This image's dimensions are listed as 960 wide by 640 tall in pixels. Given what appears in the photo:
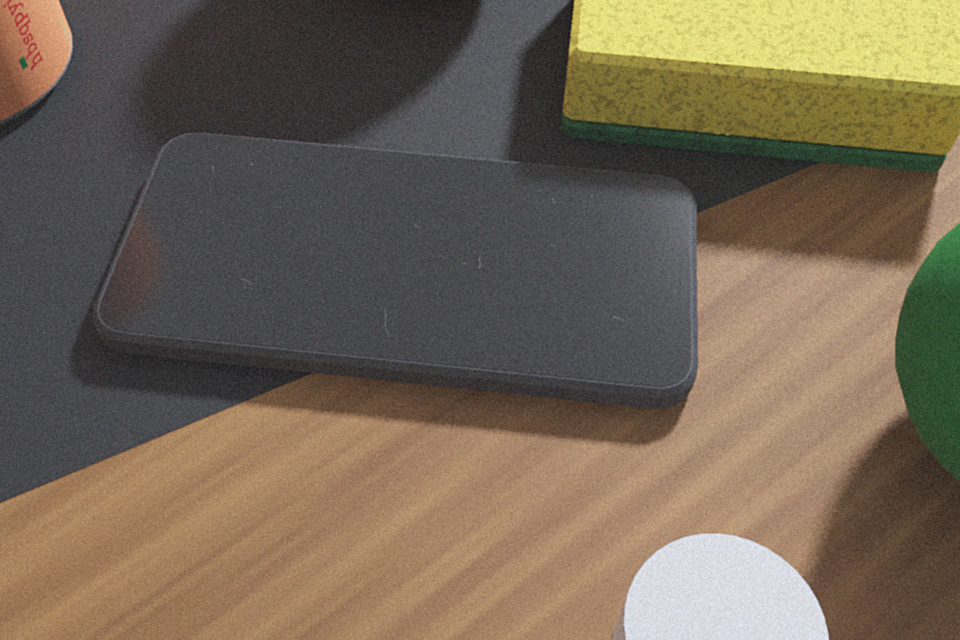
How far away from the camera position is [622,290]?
24.6 cm

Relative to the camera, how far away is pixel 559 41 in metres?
0.312

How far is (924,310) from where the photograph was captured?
20.0cm

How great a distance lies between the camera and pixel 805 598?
18.7 cm

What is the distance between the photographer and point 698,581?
18.9cm

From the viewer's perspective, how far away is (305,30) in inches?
12.35

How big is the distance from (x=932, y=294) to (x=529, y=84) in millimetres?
142

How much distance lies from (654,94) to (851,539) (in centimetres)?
12.4

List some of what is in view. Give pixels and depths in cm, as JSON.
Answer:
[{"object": "phone", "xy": [410, 270], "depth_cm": 24.9}]

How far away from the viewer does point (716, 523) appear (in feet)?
0.723

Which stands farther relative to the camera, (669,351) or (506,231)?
(506,231)

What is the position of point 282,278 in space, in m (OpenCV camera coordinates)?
(-0.048, -0.010, 0.247)

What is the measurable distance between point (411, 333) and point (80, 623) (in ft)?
0.306

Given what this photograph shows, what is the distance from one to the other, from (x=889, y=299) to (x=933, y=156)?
49 millimetres

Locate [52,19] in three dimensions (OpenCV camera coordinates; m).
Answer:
(-0.120, -0.085, 0.285)

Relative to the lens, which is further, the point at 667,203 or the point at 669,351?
the point at 667,203

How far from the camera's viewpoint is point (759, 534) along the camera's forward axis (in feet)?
0.718

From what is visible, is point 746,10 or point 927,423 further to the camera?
point 746,10
